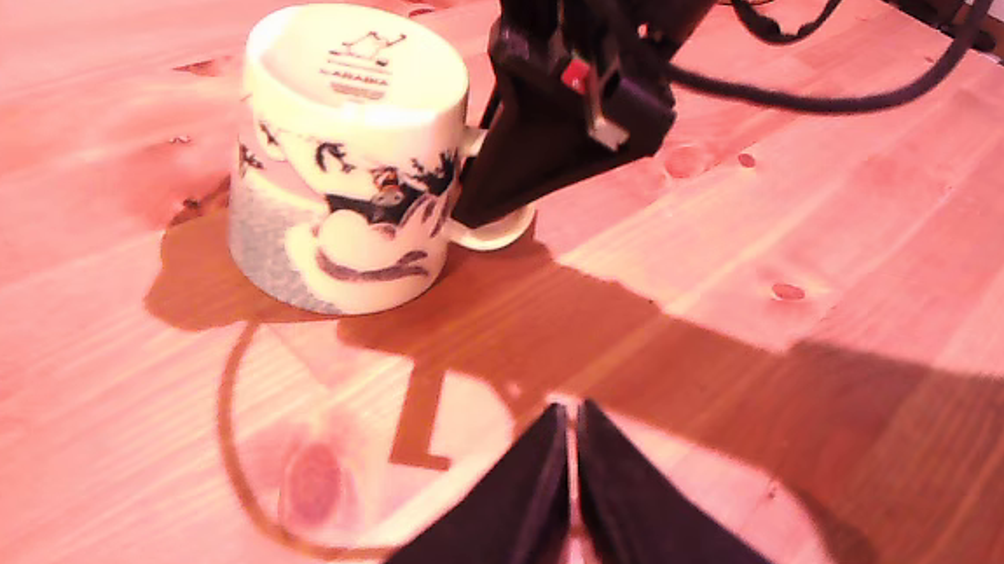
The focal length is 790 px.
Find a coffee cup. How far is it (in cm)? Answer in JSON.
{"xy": [350, 159], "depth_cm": 24.6}
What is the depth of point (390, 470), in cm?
24.9
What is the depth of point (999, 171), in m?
0.533
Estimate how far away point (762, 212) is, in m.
0.416
